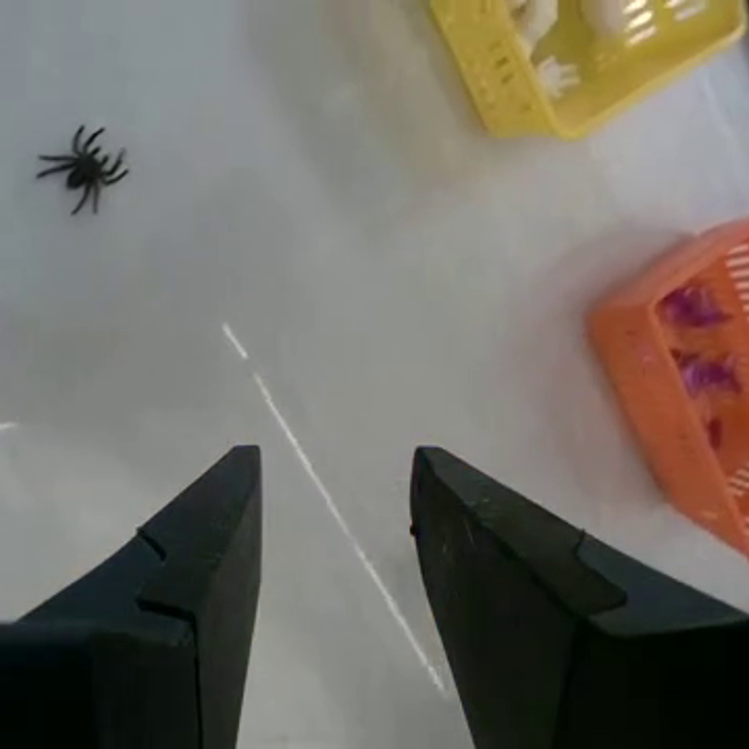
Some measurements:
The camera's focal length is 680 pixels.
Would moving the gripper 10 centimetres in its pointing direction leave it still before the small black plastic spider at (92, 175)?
yes
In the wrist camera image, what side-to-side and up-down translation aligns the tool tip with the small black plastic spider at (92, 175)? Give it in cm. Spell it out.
left by nine centimetres; up by four centimetres
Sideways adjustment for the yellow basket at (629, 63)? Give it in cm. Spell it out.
right by fifteen centimetres
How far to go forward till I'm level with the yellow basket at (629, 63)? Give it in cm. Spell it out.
twenty-five centimetres
